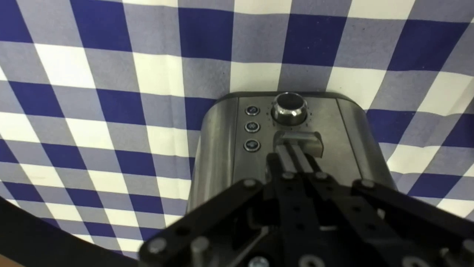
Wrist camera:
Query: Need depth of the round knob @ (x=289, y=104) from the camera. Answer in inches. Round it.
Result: about 8 in
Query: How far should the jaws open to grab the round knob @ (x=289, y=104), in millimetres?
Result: about 26 mm
